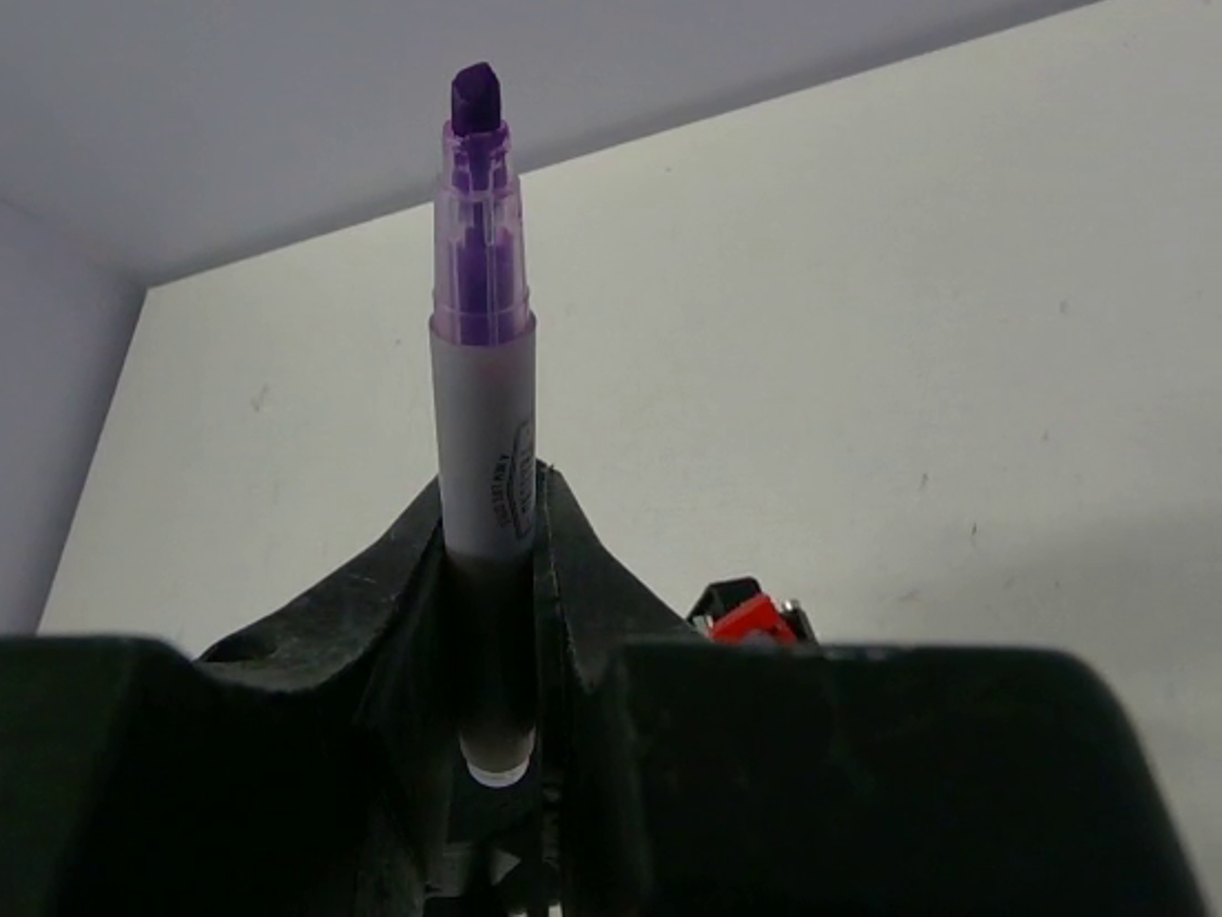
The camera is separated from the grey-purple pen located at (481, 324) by 9.0 cm.
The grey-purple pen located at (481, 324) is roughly 1.1 cm across.
